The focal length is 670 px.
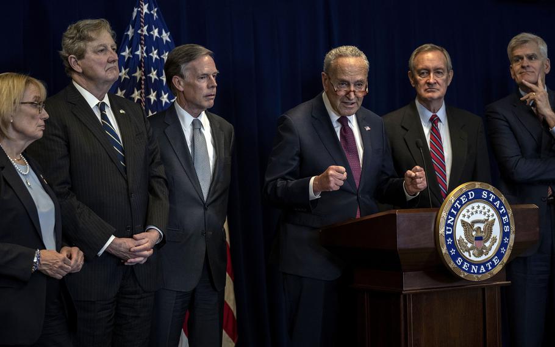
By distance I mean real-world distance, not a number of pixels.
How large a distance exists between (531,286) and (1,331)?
2.92 meters

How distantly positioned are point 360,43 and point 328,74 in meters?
1.49

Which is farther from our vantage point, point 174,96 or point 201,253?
point 174,96

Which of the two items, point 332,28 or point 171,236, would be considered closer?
point 171,236

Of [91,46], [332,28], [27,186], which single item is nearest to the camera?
[27,186]

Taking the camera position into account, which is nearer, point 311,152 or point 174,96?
point 311,152

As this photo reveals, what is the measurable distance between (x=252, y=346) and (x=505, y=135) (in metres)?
2.02

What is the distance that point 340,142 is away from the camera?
321 cm

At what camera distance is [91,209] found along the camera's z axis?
9.48 ft

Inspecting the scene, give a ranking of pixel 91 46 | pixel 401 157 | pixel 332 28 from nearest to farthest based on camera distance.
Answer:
pixel 91 46, pixel 401 157, pixel 332 28

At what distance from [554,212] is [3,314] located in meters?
3.03

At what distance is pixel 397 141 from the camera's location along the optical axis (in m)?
3.76

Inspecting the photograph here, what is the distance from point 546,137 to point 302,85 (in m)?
1.57

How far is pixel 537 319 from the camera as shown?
3.97 meters

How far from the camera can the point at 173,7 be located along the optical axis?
419cm

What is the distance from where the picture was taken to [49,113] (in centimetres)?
291

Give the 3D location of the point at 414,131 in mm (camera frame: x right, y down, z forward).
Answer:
(775, -240, 3783)

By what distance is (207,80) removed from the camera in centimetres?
346

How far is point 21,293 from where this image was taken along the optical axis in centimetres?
249

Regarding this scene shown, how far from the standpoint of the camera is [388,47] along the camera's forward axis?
190 inches

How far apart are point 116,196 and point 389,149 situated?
4.66 ft

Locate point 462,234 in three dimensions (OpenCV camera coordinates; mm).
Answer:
(700, 232, 2529)

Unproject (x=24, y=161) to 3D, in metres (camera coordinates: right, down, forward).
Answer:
(-1.02, -0.05, 2.69)
